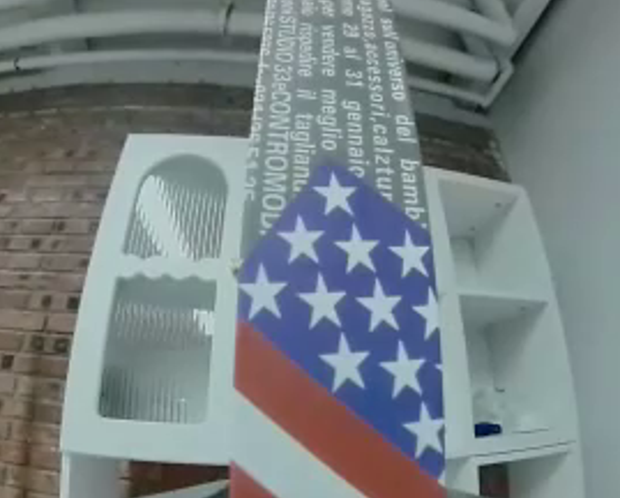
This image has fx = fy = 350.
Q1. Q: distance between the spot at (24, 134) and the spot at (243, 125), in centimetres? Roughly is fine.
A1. Roughly 87 centimetres in a straight line.

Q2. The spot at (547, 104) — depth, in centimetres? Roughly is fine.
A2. Its depth is about 120 centimetres.

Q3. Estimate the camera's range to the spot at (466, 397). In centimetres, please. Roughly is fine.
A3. It's 58 centimetres away.

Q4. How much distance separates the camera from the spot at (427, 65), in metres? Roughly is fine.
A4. Maybe 1.23 metres.

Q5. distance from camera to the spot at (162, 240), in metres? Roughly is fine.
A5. It's roughly 0.62 metres from the lens.

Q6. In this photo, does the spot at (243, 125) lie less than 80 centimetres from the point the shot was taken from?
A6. no

